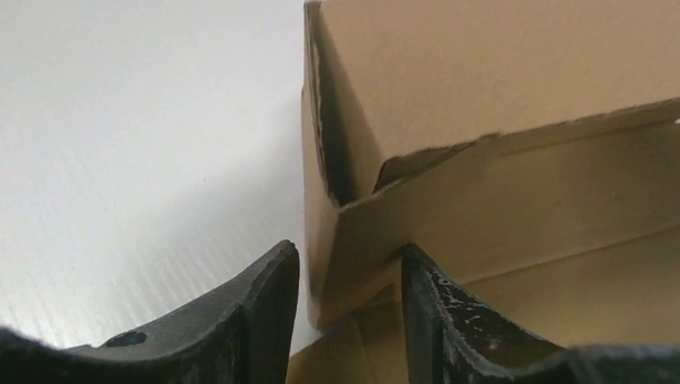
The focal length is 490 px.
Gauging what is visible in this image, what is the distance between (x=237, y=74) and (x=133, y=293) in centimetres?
10.2

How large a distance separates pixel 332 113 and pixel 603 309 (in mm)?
135

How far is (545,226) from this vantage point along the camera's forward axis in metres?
0.191

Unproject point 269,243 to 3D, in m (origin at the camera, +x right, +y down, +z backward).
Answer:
(-0.026, 0.019, -0.179)

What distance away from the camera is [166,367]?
0.056 metres

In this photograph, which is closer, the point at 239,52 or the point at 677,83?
the point at 677,83

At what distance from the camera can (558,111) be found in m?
0.096

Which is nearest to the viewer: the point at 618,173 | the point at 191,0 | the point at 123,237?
the point at 123,237

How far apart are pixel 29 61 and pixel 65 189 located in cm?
6.7

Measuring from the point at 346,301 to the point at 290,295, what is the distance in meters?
0.028

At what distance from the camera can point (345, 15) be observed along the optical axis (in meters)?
0.109

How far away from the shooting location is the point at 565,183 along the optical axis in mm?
202

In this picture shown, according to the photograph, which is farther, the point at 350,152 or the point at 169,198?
the point at 169,198

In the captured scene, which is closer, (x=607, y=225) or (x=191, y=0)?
(x=607, y=225)

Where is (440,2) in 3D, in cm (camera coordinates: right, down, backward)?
(2.3, -4.4, -11.2)

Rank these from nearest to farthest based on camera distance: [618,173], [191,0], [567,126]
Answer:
[567,126]
[618,173]
[191,0]

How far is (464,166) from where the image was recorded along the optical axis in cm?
10.3

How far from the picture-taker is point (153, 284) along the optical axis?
169 mm

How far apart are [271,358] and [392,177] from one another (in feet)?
0.162

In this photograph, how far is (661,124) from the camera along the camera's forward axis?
0.222 metres

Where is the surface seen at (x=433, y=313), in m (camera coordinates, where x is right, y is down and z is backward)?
(0.017, 0.023, -0.089)

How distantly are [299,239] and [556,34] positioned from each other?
0.364 ft

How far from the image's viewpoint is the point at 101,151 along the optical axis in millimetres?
192
